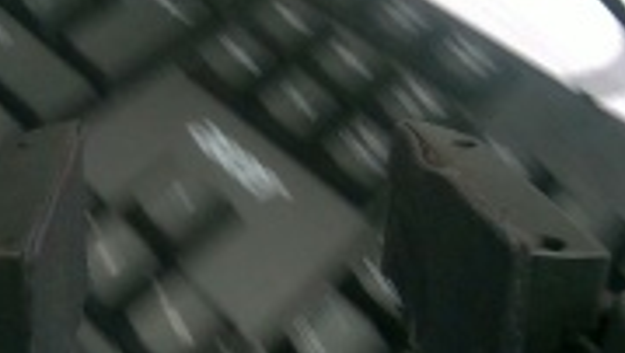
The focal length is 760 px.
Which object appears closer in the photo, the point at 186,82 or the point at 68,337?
the point at 68,337

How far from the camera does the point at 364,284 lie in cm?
15.2

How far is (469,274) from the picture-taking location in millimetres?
85

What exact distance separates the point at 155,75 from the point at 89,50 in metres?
0.017

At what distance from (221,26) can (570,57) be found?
105 millimetres

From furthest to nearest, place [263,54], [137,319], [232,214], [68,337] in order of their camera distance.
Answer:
[263,54] > [232,214] > [137,319] > [68,337]

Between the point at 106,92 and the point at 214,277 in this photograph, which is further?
the point at 106,92

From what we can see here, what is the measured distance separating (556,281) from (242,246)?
0.086m

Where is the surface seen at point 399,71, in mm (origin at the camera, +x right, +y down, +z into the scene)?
(20, -25, 186)

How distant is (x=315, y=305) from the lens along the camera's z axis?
0.150 meters

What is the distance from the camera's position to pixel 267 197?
6.39 inches

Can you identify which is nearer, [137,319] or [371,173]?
[137,319]

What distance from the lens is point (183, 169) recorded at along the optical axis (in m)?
0.162

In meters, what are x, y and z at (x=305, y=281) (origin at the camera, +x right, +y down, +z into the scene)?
(-0.002, 0.021, 0.153)

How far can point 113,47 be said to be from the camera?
0.174 metres

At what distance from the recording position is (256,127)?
0.566 feet

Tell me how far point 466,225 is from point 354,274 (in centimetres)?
6.9

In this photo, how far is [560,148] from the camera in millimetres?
182

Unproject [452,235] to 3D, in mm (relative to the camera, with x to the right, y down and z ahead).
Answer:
(15, 7, 89)

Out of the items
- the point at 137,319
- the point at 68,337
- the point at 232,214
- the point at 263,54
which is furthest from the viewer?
the point at 263,54

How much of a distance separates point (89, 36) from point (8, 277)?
11.7 cm

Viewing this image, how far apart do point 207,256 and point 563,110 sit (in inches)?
3.65

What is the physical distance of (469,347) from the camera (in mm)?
86
